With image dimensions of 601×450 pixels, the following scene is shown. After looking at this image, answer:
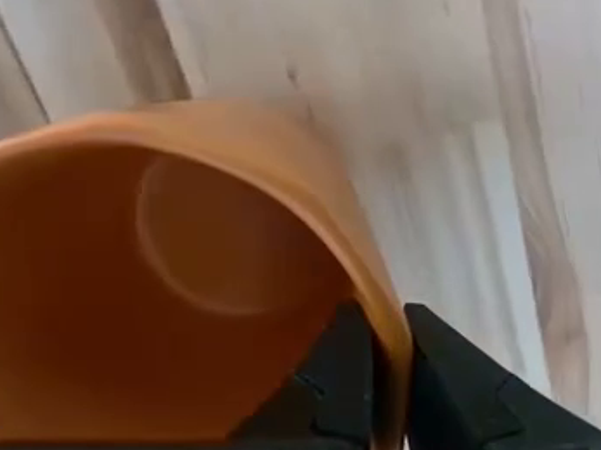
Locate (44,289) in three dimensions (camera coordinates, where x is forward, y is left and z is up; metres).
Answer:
(0.135, 0.060, -0.015)

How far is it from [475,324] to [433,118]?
0.239 ft

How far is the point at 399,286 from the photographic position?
18.6 centimetres

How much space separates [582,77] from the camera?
0.159 meters

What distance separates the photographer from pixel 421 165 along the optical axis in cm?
17.1

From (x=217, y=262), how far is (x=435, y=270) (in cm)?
7.1

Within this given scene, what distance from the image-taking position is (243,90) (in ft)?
0.547

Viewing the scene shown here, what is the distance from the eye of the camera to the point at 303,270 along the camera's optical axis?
0.562 ft

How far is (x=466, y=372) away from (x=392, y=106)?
107 millimetres

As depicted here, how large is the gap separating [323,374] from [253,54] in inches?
4.48

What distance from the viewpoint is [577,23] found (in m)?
0.154

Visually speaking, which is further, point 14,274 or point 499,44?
point 499,44

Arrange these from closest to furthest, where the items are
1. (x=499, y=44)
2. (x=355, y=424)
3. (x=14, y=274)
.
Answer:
(x=355, y=424)
(x=14, y=274)
(x=499, y=44)

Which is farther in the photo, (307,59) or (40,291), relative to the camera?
(307,59)

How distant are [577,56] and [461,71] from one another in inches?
1.33

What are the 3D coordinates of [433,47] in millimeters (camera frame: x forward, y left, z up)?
(159, -38, 51)

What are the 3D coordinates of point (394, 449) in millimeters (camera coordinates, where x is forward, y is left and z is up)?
(87, -15, -36)

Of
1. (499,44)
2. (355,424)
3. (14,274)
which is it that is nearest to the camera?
(355,424)

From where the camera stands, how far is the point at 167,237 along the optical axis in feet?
0.562

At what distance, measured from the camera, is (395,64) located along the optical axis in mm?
161

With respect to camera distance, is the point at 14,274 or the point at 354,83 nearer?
the point at 14,274

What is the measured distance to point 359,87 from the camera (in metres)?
0.164
